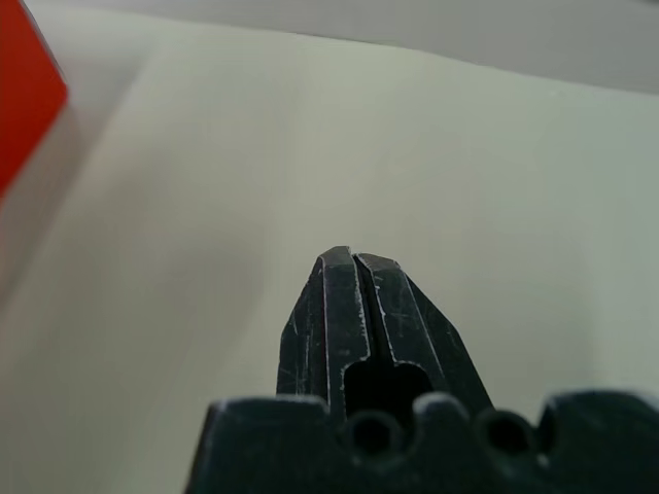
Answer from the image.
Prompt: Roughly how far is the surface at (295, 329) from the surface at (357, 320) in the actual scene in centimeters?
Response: around 1.2 centimeters

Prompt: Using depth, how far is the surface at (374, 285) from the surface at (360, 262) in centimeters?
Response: around 0.8 centimeters

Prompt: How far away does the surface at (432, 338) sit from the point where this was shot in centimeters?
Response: around 6.5 centimeters

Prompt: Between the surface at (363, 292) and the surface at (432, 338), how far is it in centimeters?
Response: around 1.4 centimeters

